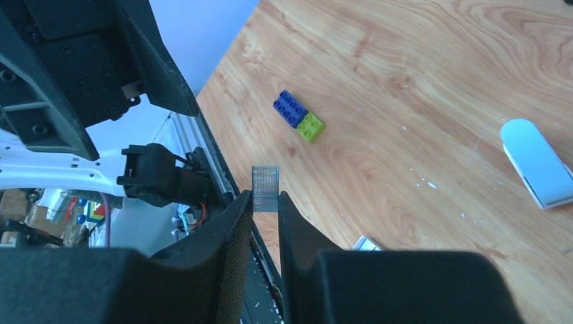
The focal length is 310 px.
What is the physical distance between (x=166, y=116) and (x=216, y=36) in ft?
0.794

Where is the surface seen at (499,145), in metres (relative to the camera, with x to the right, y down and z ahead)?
(0.186, -0.014, 0.273)

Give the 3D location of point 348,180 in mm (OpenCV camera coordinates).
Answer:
(73, 22, 369)

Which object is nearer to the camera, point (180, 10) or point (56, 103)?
point (56, 103)

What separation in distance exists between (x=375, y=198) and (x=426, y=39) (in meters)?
0.189

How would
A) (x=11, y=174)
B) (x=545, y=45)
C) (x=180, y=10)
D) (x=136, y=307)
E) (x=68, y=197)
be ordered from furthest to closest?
(x=68, y=197), (x=180, y=10), (x=11, y=174), (x=545, y=45), (x=136, y=307)

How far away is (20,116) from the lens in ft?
0.518

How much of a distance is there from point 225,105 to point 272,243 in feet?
1.021

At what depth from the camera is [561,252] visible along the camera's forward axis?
229 millimetres

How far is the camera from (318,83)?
1.466 ft

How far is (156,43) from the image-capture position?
15.5 cm

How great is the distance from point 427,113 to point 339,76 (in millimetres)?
140

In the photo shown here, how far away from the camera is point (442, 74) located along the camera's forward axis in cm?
32.5

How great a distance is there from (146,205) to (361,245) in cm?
58.6

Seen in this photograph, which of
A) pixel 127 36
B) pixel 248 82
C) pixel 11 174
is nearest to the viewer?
pixel 127 36

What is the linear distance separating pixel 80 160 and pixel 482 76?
50.8 centimetres

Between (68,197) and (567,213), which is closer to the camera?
(567,213)

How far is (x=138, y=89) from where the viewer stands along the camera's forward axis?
19.8 centimetres

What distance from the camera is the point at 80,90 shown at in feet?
0.580

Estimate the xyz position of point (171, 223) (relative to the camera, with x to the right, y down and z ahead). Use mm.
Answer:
(-238, 126, 627)

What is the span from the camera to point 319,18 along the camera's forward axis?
485 mm

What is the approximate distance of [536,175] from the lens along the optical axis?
223 millimetres

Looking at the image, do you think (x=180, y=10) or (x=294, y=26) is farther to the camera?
(x=180, y=10)
